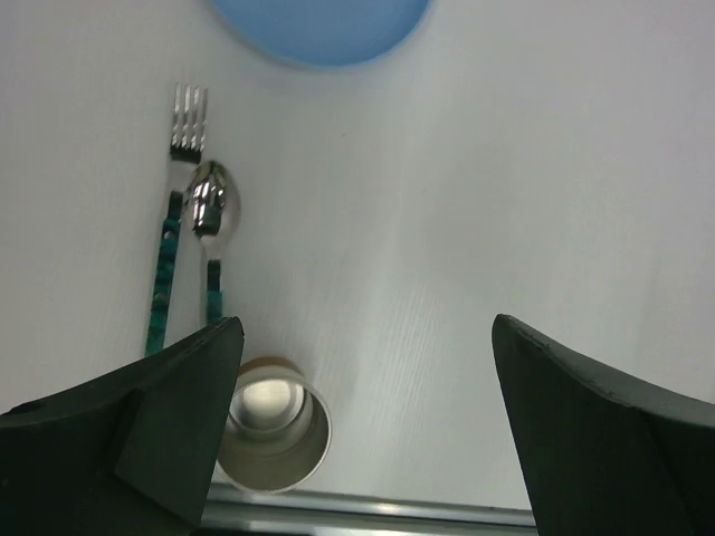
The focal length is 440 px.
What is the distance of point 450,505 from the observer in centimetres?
40.8

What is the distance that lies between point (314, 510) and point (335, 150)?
0.310 m

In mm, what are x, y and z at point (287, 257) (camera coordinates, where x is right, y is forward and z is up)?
(-62, 358, 9)

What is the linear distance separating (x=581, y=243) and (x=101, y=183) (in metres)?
0.426

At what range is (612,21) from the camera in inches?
16.85

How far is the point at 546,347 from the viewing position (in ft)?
0.355

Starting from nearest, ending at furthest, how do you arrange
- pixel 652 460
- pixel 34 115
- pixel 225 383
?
pixel 652 460, pixel 225 383, pixel 34 115

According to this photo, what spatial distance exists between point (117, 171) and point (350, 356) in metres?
0.233

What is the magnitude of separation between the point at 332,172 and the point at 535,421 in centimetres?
29.0

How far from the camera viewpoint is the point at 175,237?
1.071ft

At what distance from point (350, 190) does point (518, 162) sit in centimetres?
16.5

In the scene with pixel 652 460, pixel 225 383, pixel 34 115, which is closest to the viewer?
pixel 652 460

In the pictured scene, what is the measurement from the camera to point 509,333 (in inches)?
5.11

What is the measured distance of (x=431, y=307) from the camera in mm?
392

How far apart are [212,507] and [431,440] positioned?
0.639 feet

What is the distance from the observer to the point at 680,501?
6.1cm

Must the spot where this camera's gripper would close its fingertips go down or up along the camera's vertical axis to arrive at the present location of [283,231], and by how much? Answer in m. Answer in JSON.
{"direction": "up", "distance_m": 0.049}

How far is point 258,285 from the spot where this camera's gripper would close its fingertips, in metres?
0.221

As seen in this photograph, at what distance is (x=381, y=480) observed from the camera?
388 mm

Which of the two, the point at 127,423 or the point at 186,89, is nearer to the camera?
the point at 127,423

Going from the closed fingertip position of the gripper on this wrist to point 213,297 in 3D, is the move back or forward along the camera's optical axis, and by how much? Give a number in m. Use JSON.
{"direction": "forward", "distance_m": 0.185}

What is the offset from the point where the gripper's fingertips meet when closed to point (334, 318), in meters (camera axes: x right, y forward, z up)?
(-0.025, 0.221, -0.023)

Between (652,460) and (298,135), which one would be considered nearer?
(652,460)

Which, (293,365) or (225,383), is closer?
(225,383)

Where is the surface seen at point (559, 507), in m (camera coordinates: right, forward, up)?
(0.044, 0.097, -0.054)

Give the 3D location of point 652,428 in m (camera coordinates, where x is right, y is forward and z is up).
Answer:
(0.043, 0.065, -0.024)

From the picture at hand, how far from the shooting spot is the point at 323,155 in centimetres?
36.2
